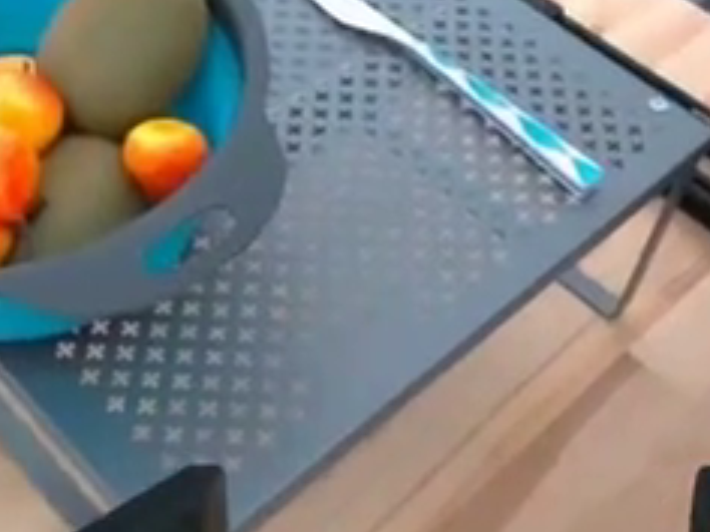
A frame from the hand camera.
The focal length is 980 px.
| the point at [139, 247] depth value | 297 millimetres |
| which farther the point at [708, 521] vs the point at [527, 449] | The point at [527, 449] |
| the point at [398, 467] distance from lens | 515 millimetres |
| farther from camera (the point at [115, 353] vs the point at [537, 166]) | The point at [537, 166] |
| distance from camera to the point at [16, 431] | 516 millimetres |
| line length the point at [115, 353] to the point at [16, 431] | 180 millimetres |
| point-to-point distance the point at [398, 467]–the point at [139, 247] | 261 millimetres |
